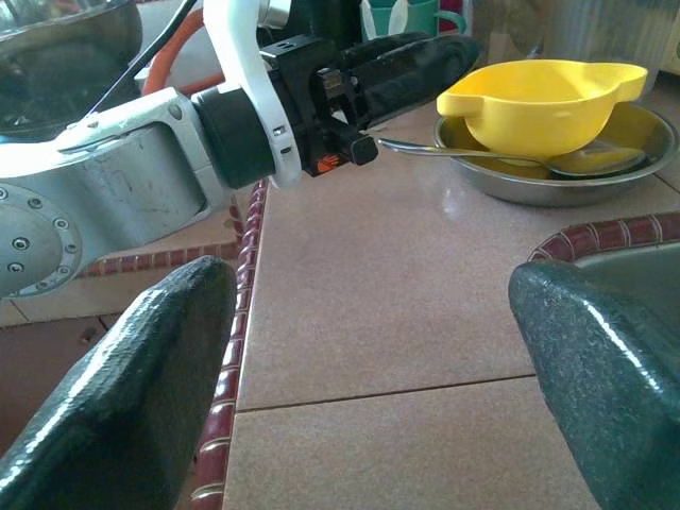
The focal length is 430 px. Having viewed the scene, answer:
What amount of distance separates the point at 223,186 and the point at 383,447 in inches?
5.20

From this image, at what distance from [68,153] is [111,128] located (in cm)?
1.8

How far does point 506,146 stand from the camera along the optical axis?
309mm

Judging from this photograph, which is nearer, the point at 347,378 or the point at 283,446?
the point at 283,446

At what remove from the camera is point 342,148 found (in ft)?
0.653

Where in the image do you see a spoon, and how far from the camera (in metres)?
(480,155), 0.303 metres

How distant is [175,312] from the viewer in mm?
70

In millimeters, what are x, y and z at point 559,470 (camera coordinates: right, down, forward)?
(83, 84, 160)

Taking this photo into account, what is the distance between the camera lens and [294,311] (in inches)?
9.65

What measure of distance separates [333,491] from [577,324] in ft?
0.432

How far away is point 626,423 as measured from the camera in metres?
0.062

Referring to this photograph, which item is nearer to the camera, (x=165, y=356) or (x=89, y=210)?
(x=165, y=356)

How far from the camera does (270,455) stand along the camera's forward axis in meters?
0.180

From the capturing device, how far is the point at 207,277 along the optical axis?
0.084m

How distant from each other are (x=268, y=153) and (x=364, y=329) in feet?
0.342

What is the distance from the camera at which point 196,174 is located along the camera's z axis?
0.592 feet

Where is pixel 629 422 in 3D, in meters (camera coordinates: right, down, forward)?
(0.042, 0.025, 0.061)

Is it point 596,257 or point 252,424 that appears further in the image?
point 596,257
